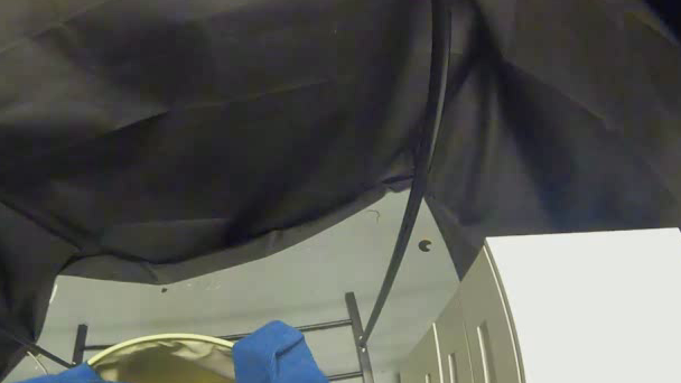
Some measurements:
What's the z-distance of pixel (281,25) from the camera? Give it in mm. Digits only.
764
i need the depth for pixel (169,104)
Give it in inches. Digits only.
30.8
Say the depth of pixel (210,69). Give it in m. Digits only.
0.769
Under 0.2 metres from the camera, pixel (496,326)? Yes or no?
no
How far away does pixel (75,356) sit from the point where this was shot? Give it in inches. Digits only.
27.8
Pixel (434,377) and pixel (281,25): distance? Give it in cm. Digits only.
88.8
